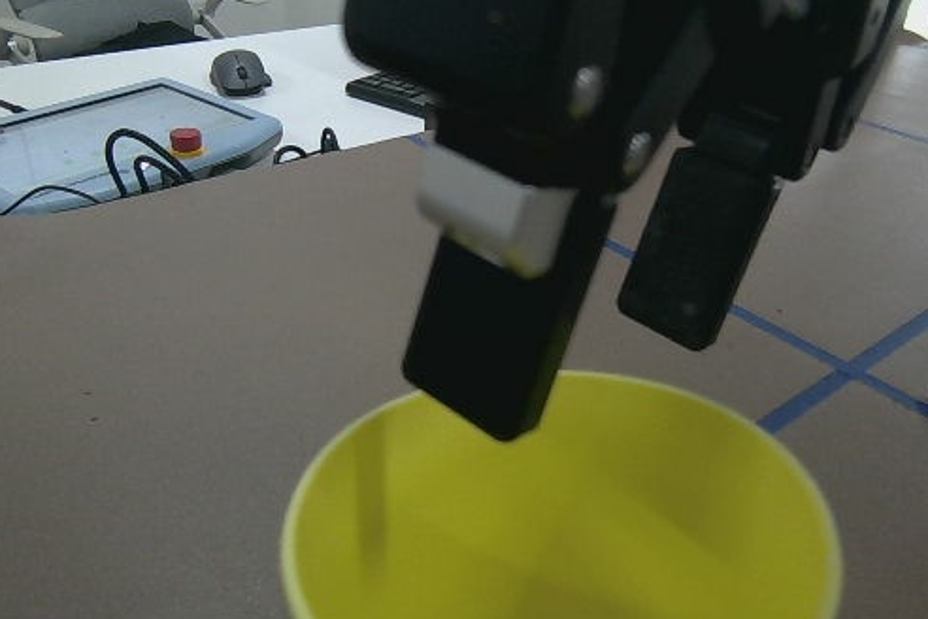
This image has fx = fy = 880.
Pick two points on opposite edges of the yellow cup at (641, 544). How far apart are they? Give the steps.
Actual span ~ 7.5 cm
Edge pixels: (283, 544), (838, 544)
Apparent span = 838 - 283 = 555 px
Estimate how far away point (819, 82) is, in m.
0.16
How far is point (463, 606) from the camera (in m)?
0.15
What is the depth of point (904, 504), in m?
0.38
